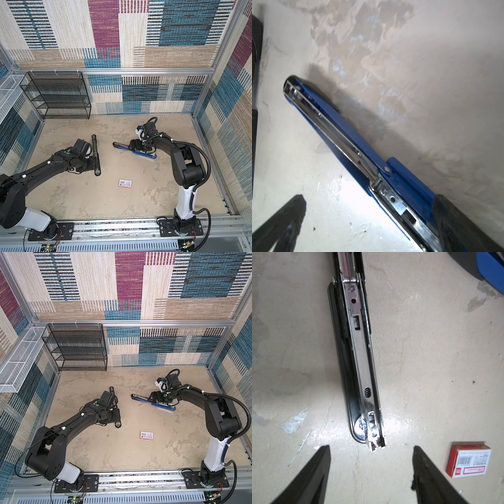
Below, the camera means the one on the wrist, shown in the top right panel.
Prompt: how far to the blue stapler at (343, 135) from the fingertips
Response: 5.9cm

